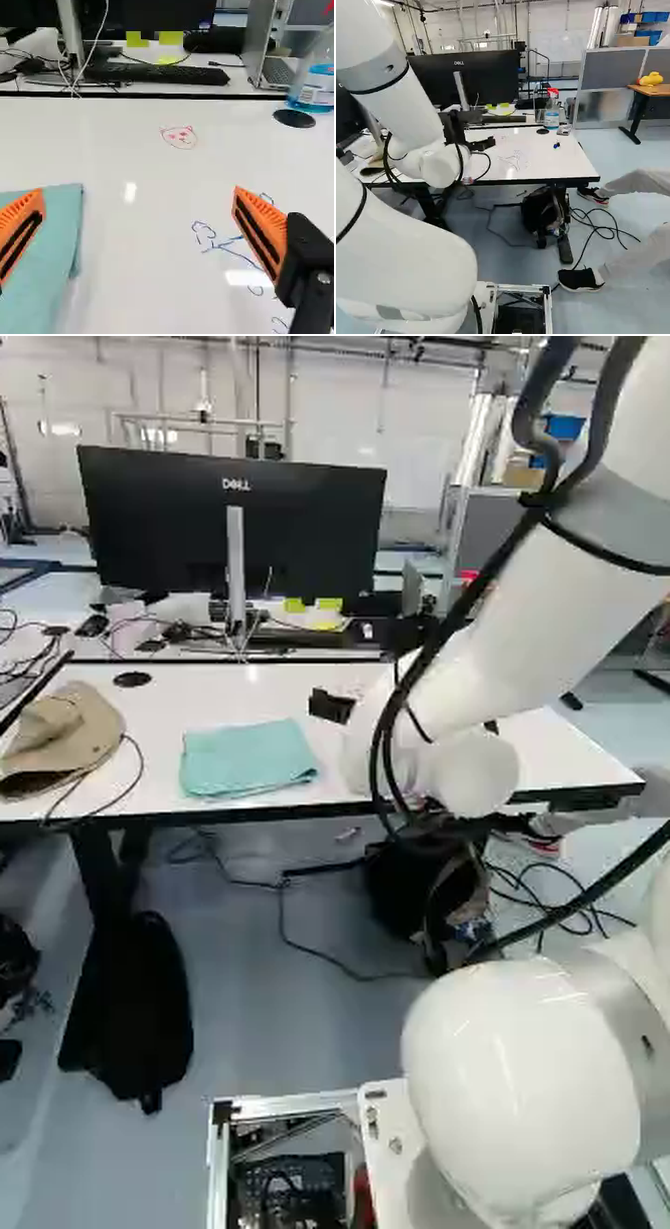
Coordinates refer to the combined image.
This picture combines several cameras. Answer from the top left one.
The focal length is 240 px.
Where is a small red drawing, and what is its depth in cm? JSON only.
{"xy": [179, 137], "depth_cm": 51.4}
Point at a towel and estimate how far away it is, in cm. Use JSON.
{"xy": [38, 283], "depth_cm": 25.9}
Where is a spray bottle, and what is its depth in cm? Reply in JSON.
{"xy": [327, 58], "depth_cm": 53.9}
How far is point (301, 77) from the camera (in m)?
0.58
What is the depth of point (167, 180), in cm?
40.8
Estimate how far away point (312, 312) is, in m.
0.09
